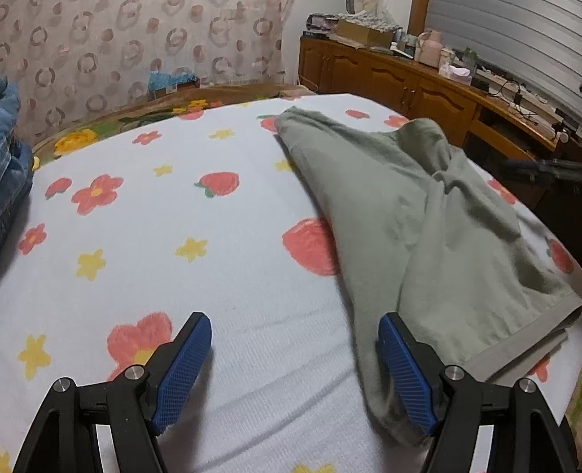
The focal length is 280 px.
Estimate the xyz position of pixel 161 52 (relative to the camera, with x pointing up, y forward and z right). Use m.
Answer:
(1.218, 1.390, -0.845)

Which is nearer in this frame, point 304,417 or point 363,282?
point 304,417

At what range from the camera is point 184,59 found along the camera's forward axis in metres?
1.496

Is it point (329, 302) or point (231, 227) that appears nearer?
point (329, 302)

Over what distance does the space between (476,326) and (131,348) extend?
0.189 meters

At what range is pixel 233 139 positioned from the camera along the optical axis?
0.259 metres

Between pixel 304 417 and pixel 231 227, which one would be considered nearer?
pixel 304 417

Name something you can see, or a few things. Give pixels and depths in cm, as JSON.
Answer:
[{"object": "white flowered bed cover", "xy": [212, 234], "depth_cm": 17.1}]

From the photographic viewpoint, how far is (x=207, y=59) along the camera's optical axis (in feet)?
5.146

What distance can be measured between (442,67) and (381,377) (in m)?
1.500

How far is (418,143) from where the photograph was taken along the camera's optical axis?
23.4cm

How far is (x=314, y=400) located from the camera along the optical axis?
0.106 metres

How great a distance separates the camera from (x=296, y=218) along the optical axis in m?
0.187

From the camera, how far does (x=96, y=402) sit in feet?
0.196

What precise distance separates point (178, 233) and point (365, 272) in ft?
0.382

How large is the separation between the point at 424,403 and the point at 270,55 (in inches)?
84.75

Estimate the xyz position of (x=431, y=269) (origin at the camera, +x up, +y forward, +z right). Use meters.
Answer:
(-0.019, 0.151, 0.084)

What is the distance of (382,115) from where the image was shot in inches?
14.03
